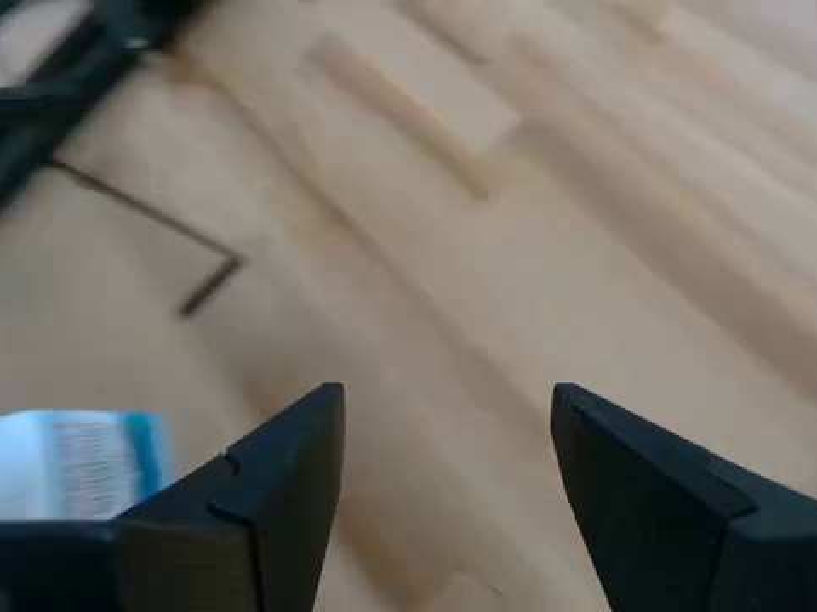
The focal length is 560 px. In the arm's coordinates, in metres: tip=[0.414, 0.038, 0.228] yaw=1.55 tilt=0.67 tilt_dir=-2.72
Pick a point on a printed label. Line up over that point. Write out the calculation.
Printed label: pixel (101, 458)
Where the gripper would land: (550, 431)
Gap right in the image ~ -0.142 m
Gap up in the image ~ -0.013 m
Image right, in the arm's axes = (cos(yaw), sin(yaw)) = (cos(1.55), sin(1.55)) = (0.021, 1.000)
Image up, in the arm's axes = (-sin(yaw), cos(yaw)) = (-1.000, 0.021)
Move = gap right * image right + gap up * image up = -0.142 * (0.021, 1.000) + (-0.013) * (-1.000, 0.021) = (0.010, -0.142) m
New position = tip + move = (0.414, 0.038) + (0.010, -0.142) = (0.424, -0.104) m
Length of the move = sqrt(0.010**2 + (-0.142)**2) = 0.142 m
Lined up to begin with (within 0.02 m)? 0.142 >= 0.02, so no
